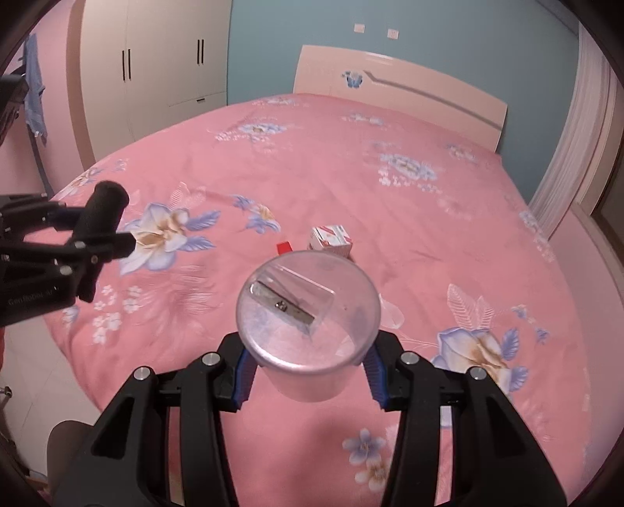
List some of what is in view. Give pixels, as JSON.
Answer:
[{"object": "clear pencil sharpener", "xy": [290, 298]}, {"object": "clear plastic cup", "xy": [308, 323]}, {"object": "curtain", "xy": [573, 128]}]

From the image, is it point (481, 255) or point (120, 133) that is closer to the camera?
point (481, 255)

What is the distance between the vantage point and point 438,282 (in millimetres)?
378

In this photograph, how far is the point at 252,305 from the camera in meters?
0.084

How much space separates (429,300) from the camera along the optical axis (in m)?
0.348

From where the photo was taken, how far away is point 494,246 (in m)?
0.481

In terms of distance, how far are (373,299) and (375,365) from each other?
0.026m

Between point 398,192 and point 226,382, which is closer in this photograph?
point 226,382

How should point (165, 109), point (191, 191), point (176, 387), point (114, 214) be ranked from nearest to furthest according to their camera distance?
point (176, 387) → point (114, 214) → point (191, 191) → point (165, 109)

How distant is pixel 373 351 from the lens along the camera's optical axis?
0.287 ft

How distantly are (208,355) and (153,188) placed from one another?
594mm

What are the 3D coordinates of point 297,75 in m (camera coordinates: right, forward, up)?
(-0.104, 1.674, 1.588)

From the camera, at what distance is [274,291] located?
86mm

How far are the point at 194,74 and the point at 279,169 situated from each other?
2.049m

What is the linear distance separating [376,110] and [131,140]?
1970mm

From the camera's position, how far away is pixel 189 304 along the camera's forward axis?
0.302 meters

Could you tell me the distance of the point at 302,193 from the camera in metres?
0.532

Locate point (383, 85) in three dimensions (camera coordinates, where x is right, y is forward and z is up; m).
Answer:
(0.579, 1.473, 1.335)
